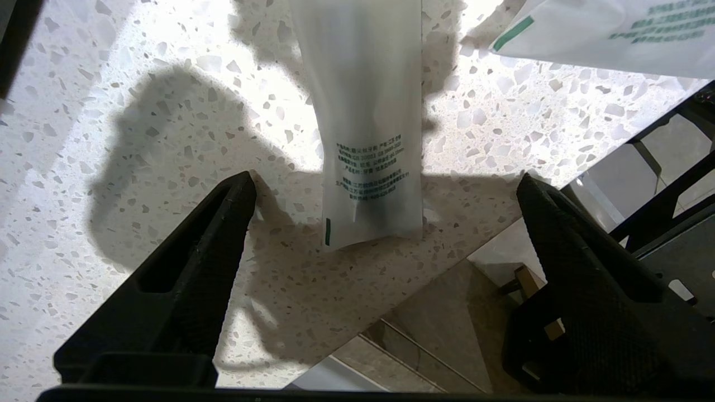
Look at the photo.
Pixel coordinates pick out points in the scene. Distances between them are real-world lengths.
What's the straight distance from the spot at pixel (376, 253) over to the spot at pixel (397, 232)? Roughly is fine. I'd say 2cm.
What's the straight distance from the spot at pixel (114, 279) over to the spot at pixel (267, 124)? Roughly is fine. I'd say 10cm.
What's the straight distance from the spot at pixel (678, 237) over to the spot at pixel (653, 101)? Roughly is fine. I'd say 16cm.
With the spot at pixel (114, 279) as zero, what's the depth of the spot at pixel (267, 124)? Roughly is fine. Approximately -4cm.
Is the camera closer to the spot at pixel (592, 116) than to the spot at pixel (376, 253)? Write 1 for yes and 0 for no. 1
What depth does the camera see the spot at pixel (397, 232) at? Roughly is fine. 12cm from the camera.
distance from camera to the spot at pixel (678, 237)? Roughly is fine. I'd say 22cm.
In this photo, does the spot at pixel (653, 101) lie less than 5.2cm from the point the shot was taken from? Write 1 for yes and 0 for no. 0
